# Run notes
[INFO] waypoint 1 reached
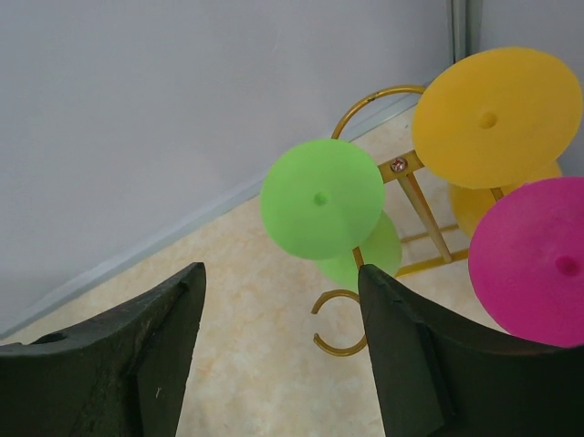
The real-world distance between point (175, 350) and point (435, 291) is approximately 17.3 inches.
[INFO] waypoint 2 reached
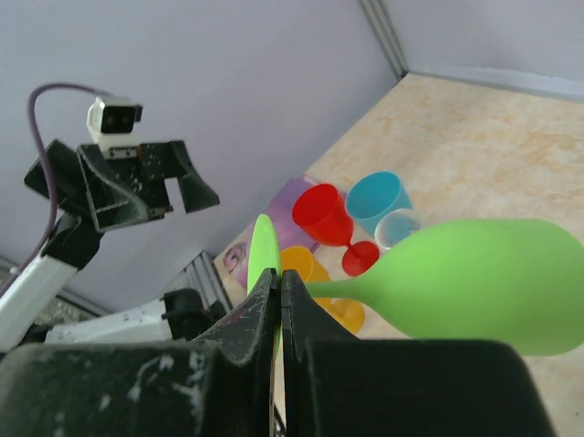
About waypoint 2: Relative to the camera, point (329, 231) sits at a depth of 21.2 inches.
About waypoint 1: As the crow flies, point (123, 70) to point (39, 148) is 6.7 inches.
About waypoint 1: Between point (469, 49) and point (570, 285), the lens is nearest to point (570, 285).
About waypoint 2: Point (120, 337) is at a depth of 23.7 inches.
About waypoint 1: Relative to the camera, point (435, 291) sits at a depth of 18.9 inches.
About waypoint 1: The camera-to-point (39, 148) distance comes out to 18.6 inches.
